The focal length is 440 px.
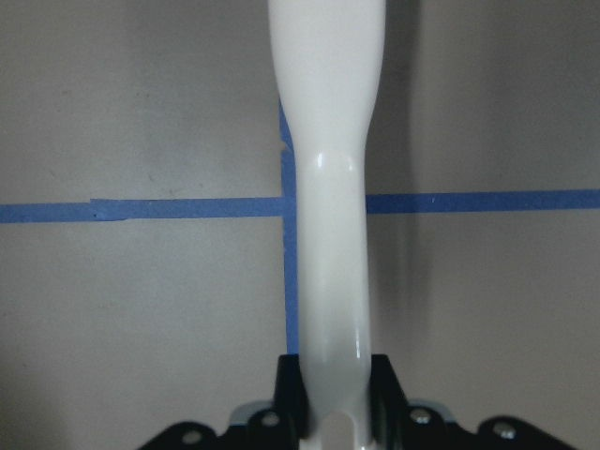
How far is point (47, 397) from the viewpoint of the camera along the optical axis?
24.6 centimetres

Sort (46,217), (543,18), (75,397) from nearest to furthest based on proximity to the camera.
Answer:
(543,18) → (46,217) → (75,397)

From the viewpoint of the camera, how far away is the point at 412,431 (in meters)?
0.108

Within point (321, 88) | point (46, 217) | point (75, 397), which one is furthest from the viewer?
point (75, 397)

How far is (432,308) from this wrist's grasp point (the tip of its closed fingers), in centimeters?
9.4

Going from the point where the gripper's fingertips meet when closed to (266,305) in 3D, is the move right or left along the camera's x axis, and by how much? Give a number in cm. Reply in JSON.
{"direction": "left", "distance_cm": 3.1}

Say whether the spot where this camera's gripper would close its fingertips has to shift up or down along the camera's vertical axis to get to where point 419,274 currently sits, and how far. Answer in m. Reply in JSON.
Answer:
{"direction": "up", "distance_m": 0.033}

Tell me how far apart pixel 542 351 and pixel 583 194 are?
0.088 metres

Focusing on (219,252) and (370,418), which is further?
(219,252)

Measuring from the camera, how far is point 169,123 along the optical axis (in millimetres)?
211

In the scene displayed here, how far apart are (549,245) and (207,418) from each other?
20.9 cm

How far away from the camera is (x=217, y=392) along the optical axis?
24.5 centimetres

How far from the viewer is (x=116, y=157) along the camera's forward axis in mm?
214

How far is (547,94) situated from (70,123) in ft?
0.754

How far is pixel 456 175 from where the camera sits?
21.6 centimetres

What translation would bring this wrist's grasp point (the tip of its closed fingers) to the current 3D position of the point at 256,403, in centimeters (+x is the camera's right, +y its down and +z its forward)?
(-3.8, 4.2, 8.5)

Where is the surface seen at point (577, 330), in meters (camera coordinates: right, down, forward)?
(0.151, 0.057, 0.236)

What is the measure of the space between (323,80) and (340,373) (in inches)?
3.79

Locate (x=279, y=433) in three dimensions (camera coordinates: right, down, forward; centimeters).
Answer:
(-0.5, 5.1, 10.8)

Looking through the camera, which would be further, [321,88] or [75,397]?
[75,397]

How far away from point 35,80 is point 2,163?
0.045m

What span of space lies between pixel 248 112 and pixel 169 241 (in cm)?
7.8

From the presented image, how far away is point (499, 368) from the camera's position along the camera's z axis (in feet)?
0.791

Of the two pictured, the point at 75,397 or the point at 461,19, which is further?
the point at 75,397

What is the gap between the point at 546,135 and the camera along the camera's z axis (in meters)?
0.212

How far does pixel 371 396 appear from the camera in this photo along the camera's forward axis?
14.3 cm

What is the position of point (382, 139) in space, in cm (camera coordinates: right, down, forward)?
(4.0, -4.2, 21.2)
